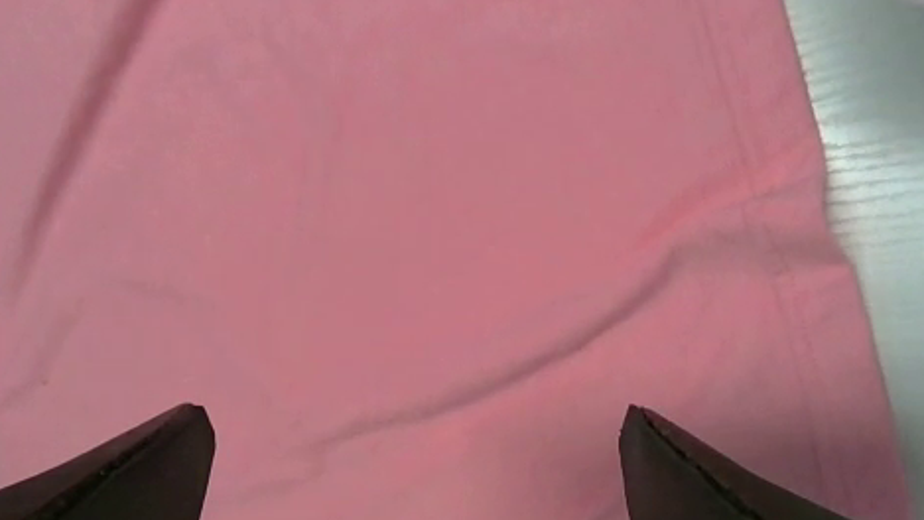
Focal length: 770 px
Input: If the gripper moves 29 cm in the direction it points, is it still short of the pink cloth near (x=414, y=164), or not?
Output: no
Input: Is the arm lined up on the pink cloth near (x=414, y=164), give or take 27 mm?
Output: no
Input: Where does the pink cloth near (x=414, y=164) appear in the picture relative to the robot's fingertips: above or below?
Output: above
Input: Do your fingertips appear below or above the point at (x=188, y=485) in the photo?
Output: above
